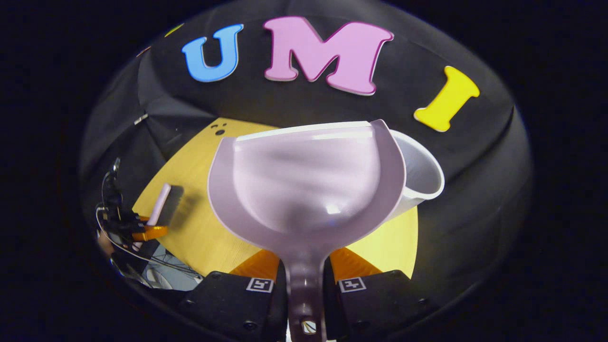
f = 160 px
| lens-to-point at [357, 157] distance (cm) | 16.4 |
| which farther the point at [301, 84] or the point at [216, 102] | point at [216, 102] |
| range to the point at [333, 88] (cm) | 39.6 |
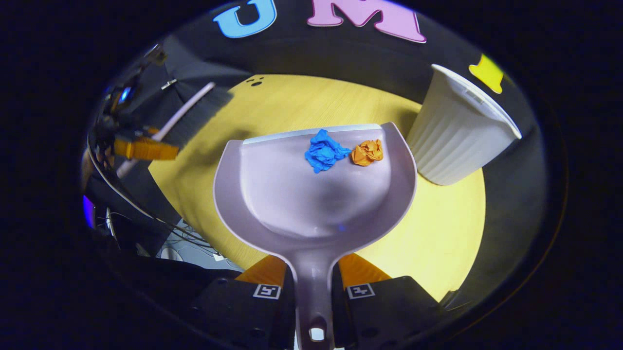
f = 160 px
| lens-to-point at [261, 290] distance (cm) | 6.1 |
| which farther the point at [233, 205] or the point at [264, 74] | point at [264, 74] |
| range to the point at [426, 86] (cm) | 26.0 |
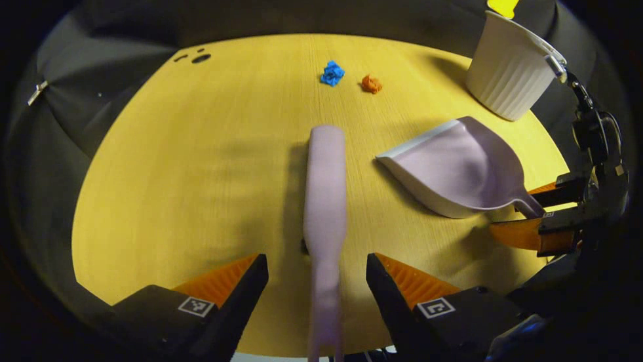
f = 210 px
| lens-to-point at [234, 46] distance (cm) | 40.3 |
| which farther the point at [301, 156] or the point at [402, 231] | point at [301, 156] |
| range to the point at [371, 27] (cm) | 41.2 |
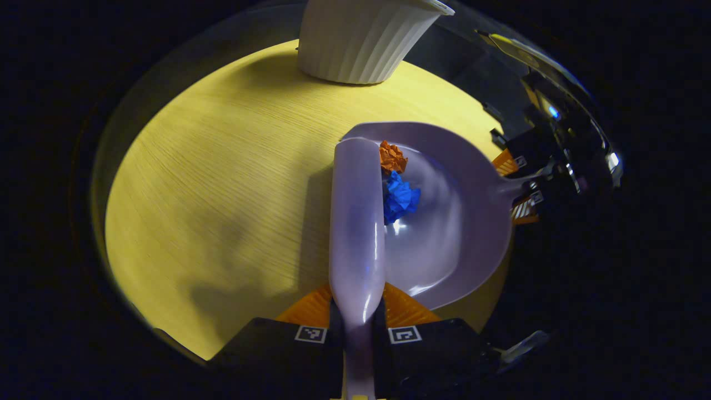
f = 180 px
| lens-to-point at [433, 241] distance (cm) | 18.4 |
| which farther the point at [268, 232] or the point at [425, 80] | point at [425, 80] |
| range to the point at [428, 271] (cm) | 17.1 |
